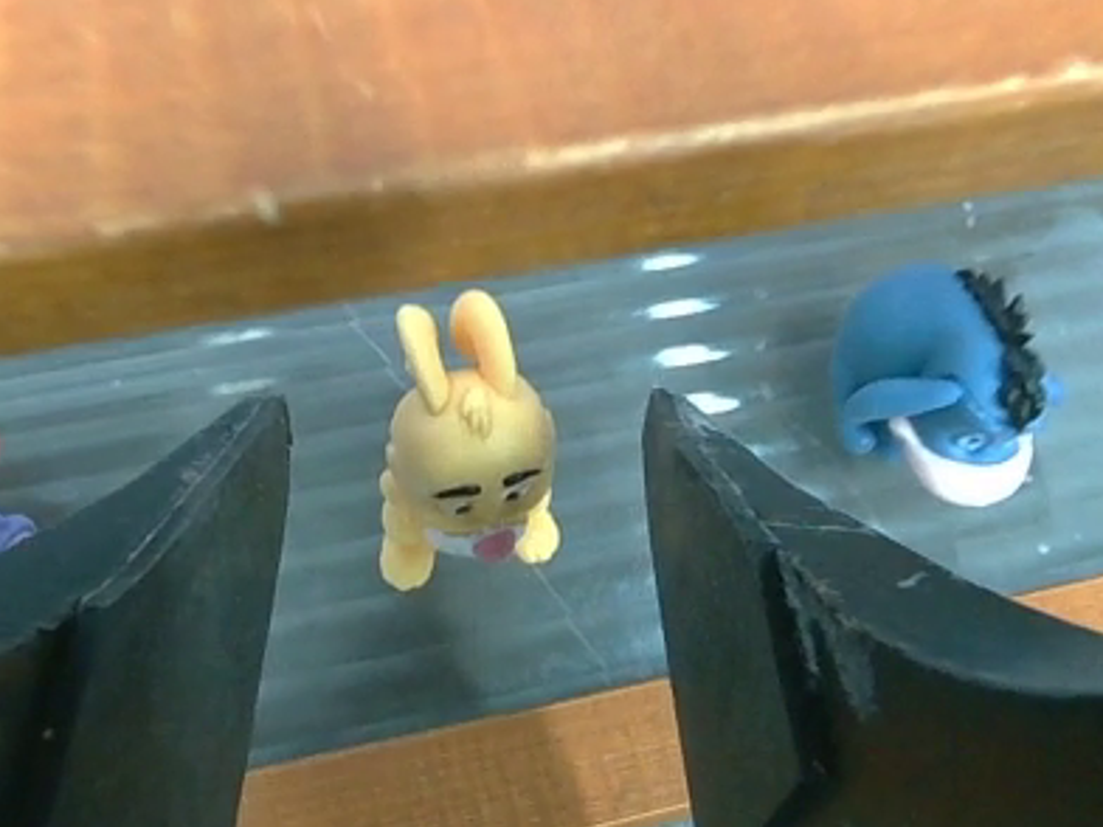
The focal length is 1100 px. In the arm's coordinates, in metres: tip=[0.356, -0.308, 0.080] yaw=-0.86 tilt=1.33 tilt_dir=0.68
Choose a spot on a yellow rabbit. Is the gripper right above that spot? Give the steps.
Yellow rabbit: at (462, 482)
Going straight down, the gripper lands at: (460, 424)
Error right in the picture ≈ 0.000 m
Error up in the picture ≈ -0.008 m
Picture right, in the arm's axes = (cos(yaw), sin(yaw)) = (cos(-0.86), sin(-0.86)) = (0.652, -0.758)
Picture up, in the arm's axes = (-sin(yaw), cos(yaw)) = (0.758, 0.652)
Move = error right × picture right + error up × picture up = 0.000 × (0.652, -0.758) + (-0.008) × (0.758, 0.652) = (-0.006, -0.005) m
Target = tip + move = (0.356, -0.308) + (-0.006, -0.005) = (0.350, -0.313) m
Length of the move = √((-0.006)² + (-0.005)²) = 0.008 m
Lined up (within 0.02 m)? 0.008 < 0.02, so yes
